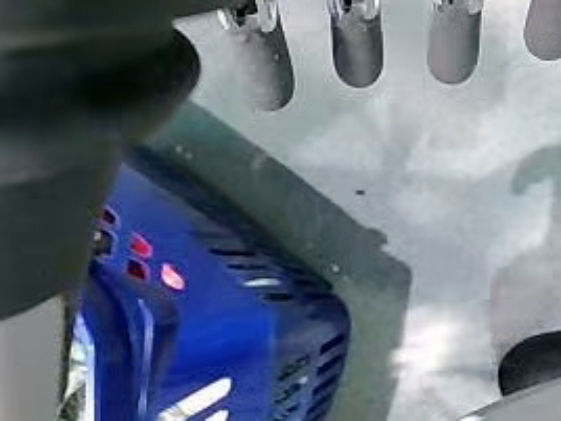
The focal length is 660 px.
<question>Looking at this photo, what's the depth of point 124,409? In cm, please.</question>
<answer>Roughly 26.0 cm.</answer>
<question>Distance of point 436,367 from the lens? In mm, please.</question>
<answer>Roughly 525 mm.</answer>
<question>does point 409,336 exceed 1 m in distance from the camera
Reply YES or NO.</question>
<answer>NO.</answer>
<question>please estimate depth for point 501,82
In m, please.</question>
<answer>Roughly 0.494 m.</answer>
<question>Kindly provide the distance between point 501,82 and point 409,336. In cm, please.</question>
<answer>Roughly 21.7 cm.</answer>
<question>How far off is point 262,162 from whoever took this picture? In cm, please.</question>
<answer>Roughly 58.8 cm.</answer>
